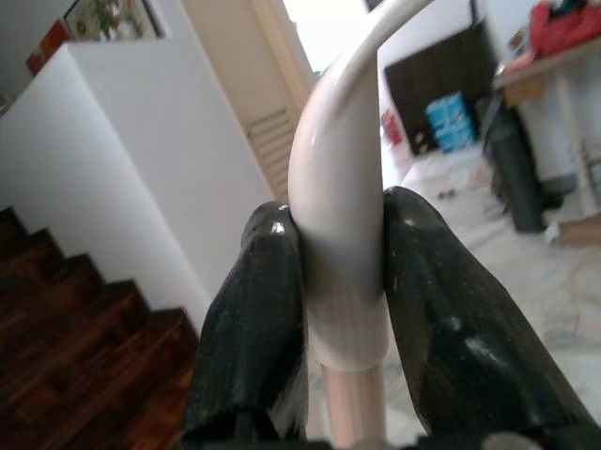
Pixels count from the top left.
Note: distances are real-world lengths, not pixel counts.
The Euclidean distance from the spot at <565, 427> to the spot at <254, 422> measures 6.9 centimetres.
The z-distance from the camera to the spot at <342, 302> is 8.7 centimetres.
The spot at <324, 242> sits 8.0 centimetres from the camera.
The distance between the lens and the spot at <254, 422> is 8.7 centimetres.
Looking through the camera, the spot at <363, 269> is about 8.4 centimetres away.
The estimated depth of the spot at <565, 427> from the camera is 8.3 centimetres.
